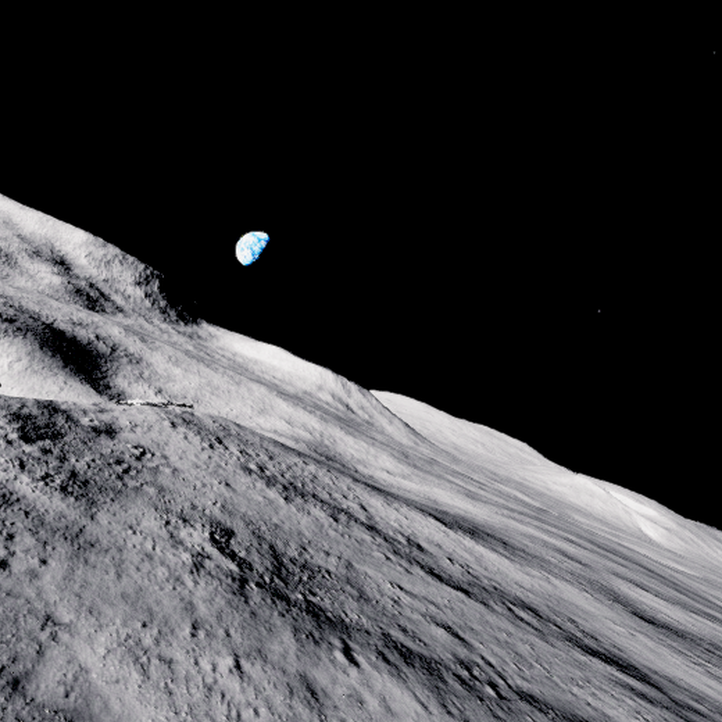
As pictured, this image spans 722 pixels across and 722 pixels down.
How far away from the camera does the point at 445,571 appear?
2947 cm

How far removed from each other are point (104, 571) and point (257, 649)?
17.3 feet

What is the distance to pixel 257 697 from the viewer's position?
10068 millimetres

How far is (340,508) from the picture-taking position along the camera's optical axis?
1354 inches

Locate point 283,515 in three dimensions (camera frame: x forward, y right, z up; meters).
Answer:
(26.80, -4.84, -9.76)

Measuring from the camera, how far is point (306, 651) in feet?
42.3

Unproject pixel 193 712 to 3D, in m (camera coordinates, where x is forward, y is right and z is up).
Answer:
(8.86, -3.54, -7.48)

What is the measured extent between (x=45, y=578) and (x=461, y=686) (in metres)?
13.3

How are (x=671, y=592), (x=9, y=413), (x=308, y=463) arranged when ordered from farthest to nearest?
(x=671, y=592), (x=308, y=463), (x=9, y=413)

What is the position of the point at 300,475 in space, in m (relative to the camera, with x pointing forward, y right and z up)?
(40.07, -5.66, -10.82)

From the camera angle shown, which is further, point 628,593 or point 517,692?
point 628,593

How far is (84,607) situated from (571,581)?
47.1 meters

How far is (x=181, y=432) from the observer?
36915mm

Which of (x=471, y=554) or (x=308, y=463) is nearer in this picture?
(x=471, y=554)

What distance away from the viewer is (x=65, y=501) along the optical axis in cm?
1679

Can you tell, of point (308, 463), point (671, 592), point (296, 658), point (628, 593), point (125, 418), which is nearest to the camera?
point (296, 658)

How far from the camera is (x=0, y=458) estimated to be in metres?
18.1

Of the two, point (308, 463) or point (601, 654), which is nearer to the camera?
point (601, 654)

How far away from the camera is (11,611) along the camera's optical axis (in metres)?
9.63

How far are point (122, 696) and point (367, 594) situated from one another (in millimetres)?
12792

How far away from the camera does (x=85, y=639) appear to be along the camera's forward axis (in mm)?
9712

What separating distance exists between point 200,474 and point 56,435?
846 centimetres

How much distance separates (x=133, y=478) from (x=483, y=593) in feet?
72.8
